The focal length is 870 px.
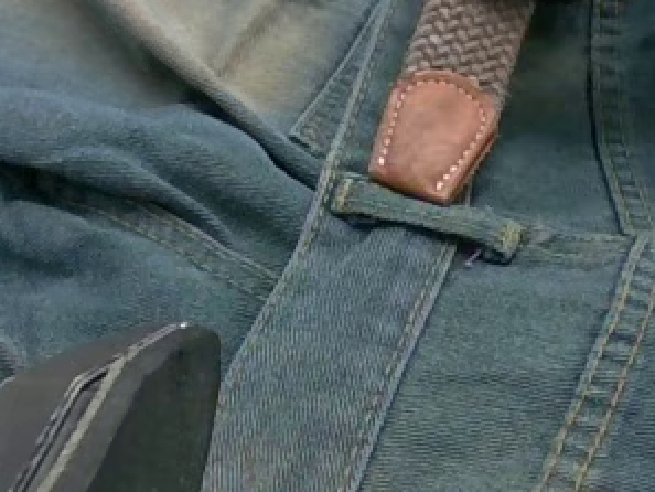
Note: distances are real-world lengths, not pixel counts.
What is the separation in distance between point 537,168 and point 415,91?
0.167 feet

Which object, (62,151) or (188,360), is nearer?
(188,360)

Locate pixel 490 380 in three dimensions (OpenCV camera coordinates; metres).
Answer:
(0.046, 0.038, 0.242)

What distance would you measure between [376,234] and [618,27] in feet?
0.41

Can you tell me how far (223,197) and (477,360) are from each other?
0.09 metres

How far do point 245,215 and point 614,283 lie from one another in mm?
116

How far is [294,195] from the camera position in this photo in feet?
0.93

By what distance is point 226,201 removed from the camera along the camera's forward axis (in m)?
0.28

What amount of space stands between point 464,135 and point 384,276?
2.04 inches

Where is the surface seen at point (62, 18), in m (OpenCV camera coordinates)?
(-0.088, -0.076, 0.318)

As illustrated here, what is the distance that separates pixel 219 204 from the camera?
27.7cm

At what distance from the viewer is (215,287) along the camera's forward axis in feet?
0.88

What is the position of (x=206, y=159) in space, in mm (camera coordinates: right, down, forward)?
(-36, -26, 280)

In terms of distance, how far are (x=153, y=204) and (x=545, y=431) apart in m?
0.13

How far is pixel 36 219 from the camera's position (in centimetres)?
26.8

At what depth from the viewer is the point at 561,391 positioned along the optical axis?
23.6 cm

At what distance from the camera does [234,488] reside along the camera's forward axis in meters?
0.23

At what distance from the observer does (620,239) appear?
27.3 cm

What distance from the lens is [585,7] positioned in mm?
312

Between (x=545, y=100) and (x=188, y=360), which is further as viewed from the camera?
(x=545, y=100)
